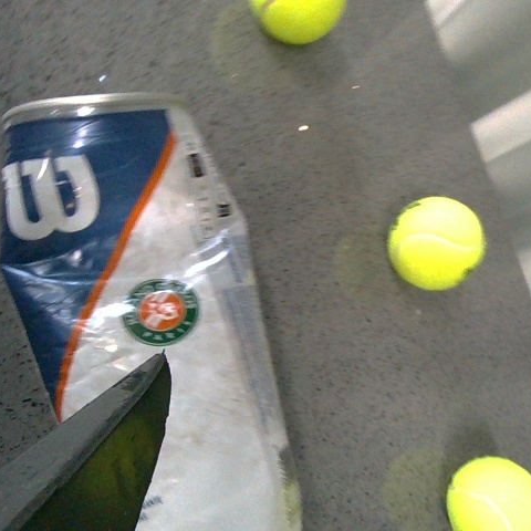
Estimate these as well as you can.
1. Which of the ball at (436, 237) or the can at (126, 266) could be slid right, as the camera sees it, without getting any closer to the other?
the ball
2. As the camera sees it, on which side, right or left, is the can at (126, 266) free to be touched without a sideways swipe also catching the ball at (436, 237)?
left
